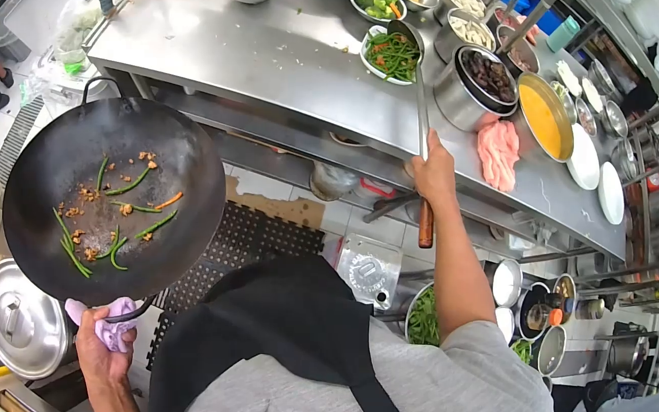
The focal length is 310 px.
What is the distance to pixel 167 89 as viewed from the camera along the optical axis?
837 millimetres

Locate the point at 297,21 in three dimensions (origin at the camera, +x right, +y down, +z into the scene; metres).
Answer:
(-0.062, -0.447, 0.660)

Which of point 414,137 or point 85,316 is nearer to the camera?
point 85,316

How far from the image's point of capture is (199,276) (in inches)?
48.51

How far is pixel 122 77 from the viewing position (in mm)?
700

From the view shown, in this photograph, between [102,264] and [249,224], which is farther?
[249,224]

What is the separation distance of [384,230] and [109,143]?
3.948ft

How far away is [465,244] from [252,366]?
347 mm

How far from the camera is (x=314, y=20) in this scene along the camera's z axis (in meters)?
0.675

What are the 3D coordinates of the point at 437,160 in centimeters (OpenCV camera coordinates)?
(18.2, -7.2, 49.5)

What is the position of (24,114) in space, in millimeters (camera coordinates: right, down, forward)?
(-1738, -511, 1084)

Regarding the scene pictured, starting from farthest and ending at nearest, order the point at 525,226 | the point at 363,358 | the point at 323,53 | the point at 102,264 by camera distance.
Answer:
the point at 525,226, the point at 323,53, the point at 102,264, the point at 363,358

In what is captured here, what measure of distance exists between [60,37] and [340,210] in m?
1.356

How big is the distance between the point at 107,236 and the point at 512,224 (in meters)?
1.310

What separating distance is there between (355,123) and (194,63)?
37.5 cm

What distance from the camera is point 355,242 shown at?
1079mm

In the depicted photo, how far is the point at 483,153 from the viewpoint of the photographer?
0.672m

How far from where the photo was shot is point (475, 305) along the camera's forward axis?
15.89 inches

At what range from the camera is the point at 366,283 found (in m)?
1.058

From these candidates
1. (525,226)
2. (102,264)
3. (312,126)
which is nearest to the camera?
(102,264)

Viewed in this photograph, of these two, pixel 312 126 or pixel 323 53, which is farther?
pixel 312 126

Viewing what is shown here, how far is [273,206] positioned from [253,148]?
289 mm

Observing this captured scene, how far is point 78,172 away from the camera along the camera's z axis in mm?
498
